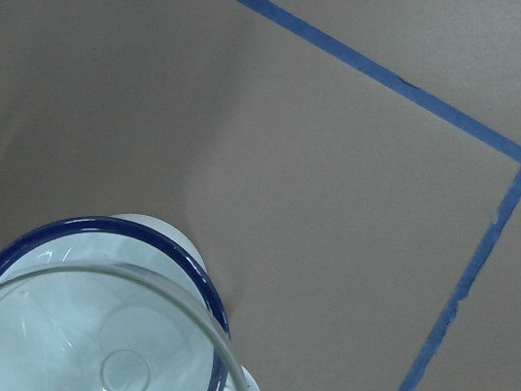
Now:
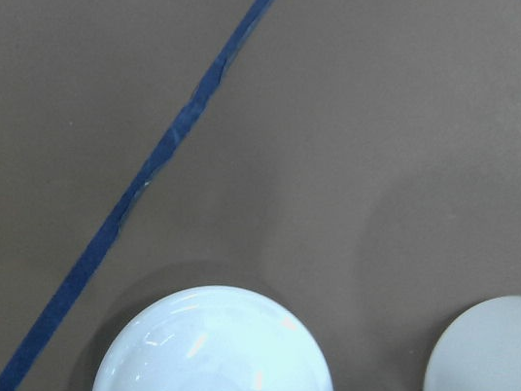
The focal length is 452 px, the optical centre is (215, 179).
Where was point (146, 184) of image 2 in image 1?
out of view
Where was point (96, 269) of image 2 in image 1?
out of view
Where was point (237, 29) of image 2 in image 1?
out of view
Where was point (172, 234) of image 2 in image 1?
out of view
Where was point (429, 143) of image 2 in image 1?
[46, 92]
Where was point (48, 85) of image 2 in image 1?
out of view
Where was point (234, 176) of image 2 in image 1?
out of view
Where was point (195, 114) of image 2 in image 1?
out of view
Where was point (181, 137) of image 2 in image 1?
out of view
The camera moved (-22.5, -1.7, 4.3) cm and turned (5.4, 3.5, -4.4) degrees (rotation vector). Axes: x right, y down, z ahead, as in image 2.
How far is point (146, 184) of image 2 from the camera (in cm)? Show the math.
Match in image 1: out of view, so can't triangulate
Depth ≈ 21.3 cm
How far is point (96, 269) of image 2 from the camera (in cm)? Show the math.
Match in image 1: out of view, so can't triangulate
Depth ≈ 20.7 cm
